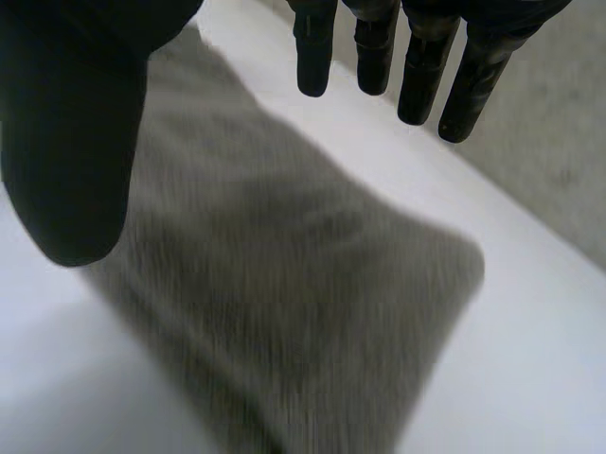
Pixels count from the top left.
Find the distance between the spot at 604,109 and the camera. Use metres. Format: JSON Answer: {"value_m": 0.523}
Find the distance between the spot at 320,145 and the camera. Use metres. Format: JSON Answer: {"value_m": 0.387}
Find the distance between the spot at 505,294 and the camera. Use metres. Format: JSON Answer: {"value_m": 0.341}
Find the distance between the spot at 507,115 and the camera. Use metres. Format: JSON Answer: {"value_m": 0.598}
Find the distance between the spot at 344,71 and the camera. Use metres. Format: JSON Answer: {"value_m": 0.714}
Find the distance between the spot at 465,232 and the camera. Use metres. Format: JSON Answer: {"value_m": 0.401}
